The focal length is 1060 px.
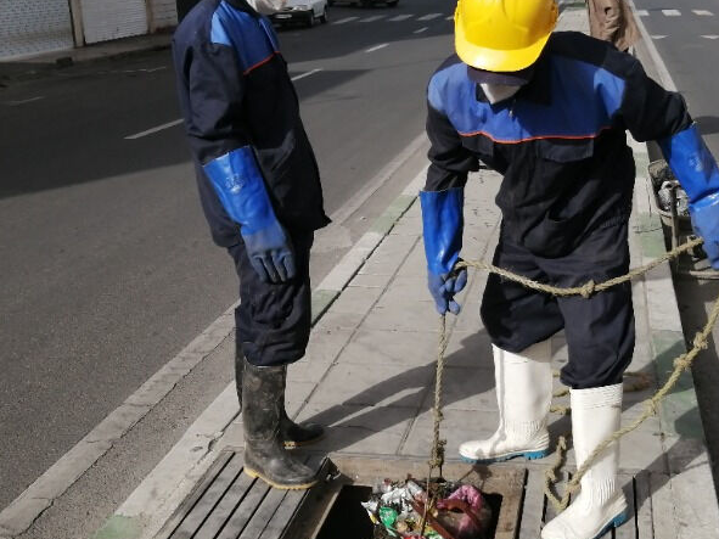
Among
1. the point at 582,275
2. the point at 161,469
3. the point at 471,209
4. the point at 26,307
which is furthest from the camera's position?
the point at 471,209

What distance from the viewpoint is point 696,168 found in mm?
3349

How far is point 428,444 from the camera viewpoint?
13.9 feet

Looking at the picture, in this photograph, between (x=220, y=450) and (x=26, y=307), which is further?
(x=26, y=307)

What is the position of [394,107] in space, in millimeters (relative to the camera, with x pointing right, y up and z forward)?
(503, 2268, 14937)

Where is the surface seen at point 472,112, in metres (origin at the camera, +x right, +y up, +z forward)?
(0.36, 0.49, 3.35)

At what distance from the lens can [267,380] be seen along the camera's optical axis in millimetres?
3893

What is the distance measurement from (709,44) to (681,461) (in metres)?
19.3

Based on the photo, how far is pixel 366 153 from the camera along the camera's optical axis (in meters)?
11.5

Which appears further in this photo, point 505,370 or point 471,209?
point 471,209

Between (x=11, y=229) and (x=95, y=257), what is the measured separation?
1201 millimetres

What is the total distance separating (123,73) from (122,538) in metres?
19.0

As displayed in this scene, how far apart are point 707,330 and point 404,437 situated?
1349mm

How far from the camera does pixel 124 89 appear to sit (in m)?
18.4

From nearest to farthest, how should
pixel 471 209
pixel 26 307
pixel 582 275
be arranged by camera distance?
pixel 582 275
pixel 26 307
pixel 471 209

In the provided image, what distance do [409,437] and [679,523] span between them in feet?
3.91

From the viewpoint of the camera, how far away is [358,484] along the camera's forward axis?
404 centimetres

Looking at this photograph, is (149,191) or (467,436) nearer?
(467,436)

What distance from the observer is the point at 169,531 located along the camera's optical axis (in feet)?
11.9

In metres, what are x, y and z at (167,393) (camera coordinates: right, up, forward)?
(-0.91, -0.59, 5.06)

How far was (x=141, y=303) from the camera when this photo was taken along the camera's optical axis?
6.41 metres

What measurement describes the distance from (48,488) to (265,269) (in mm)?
1362

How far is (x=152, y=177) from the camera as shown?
33.4 ft
